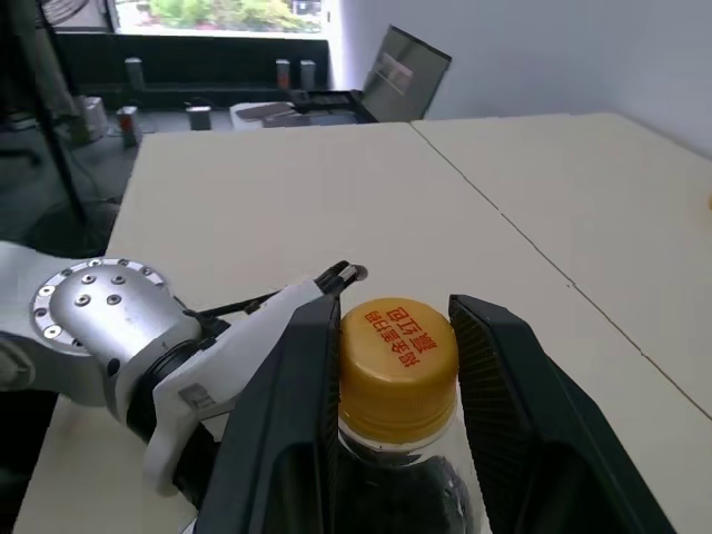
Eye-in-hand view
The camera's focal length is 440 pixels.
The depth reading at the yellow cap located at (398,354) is nine centimetres.
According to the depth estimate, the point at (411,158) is fifty-six centimetres from the camera.
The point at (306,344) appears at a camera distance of seven centimetres.
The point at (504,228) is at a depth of forty-four centimetres.
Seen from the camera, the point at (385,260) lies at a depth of thirty-nine centimetres.
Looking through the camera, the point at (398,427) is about nine centimetres away.
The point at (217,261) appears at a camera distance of thirty-eight centimetres.
